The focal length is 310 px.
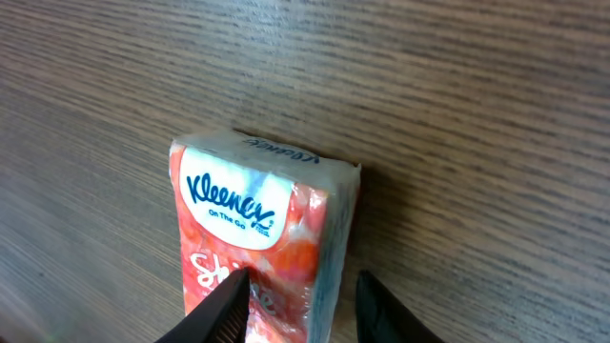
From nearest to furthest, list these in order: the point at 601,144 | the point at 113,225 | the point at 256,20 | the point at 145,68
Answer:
the point at 601,144, the point at 256,20, the point at 145,68, the point at 113,225

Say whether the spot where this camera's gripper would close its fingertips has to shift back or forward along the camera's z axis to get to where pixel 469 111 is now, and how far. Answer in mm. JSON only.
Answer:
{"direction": "back", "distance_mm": 18}

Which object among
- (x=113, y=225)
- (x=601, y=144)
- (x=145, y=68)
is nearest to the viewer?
(x=601, y=144)

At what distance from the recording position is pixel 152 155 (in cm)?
13.4

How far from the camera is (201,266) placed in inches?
4.08

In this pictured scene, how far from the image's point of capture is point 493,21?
0.07m

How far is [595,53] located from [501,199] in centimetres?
3.7

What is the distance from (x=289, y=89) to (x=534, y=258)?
8.4cm

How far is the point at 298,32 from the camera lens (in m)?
0.09

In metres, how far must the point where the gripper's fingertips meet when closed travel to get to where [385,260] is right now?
0.03

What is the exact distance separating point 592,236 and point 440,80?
0.05 m

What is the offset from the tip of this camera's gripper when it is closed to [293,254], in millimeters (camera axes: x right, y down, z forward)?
(-2, -12, -12)

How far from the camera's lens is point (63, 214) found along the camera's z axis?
18.8cm

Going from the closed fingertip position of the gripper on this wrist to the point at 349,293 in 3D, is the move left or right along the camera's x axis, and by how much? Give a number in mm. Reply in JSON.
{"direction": "right", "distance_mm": 17}

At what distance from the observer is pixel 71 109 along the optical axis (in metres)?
0.15

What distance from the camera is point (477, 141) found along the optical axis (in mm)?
79

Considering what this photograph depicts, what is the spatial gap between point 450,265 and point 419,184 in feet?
0.09

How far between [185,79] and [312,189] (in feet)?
0.23

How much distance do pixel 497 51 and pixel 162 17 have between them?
0.343 feet

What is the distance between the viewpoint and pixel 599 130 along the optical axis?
68 mm

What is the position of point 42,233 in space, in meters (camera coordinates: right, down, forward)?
(-0.179, 0.044, 0.211)

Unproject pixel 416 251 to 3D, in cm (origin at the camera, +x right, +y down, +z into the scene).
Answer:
(3.6, 2.5, 9.6)

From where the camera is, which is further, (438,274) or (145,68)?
(145,68)

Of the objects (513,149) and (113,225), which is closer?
(513,149)

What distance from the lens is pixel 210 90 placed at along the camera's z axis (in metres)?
0.11

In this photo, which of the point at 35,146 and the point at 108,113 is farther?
the point at 35,146

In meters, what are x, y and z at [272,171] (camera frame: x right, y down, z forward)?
(-0.008, 0.000, 0.083)
